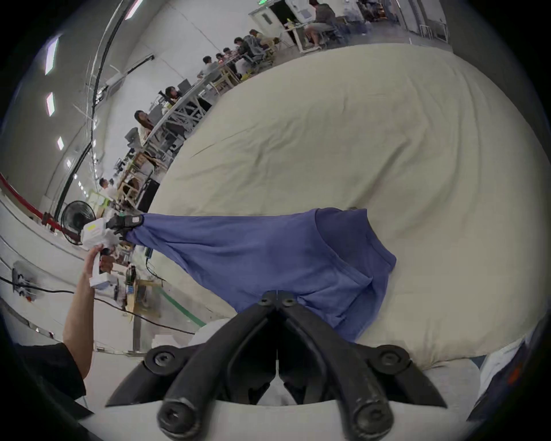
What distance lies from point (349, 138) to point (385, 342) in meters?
0.362

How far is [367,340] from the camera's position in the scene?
0.153 m

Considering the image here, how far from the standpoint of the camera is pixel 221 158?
0.519m

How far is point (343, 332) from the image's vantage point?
158 millimetres

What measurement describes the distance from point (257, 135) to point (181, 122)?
4.081 feet

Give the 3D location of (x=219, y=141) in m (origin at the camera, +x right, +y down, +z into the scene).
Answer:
(-0.234, -0.332, 0.604)

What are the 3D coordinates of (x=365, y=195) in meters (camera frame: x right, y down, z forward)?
(0.143, -0.040, 0.234)

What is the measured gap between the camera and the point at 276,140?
15.83 inches

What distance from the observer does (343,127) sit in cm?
30.9

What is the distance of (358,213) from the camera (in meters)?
0.216

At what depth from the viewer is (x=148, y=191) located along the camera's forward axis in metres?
1.466

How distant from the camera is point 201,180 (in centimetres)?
53.3

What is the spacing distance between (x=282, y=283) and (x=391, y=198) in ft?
0.680

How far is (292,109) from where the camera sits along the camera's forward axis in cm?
43.9

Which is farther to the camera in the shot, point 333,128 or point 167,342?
point 167,342

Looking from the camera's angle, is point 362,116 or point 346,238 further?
point 362,116

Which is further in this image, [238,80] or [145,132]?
[238,80]

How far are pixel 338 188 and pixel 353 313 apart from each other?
0.196 m

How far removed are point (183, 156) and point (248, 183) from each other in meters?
0.697

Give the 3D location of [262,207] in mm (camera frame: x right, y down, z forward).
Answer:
(-26, -28, 331)

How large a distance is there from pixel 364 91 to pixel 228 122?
23.58 inches

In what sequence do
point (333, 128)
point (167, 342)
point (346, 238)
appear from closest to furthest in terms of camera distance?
point (346, 238), point (333, 128), point (167, 342)

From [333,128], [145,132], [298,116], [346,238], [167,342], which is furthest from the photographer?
[145,132]
